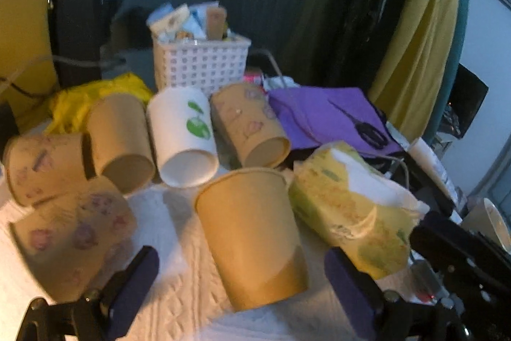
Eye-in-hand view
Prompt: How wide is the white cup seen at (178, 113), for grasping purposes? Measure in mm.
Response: approximately 54 mm

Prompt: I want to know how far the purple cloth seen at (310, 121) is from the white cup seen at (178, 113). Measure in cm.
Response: approximately 16.8 cm

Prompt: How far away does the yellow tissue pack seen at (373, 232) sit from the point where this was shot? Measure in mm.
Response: approximately 145 mm

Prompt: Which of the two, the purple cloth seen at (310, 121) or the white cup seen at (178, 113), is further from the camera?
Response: the purple cloth

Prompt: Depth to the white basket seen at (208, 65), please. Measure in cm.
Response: approximately 20.8 cm

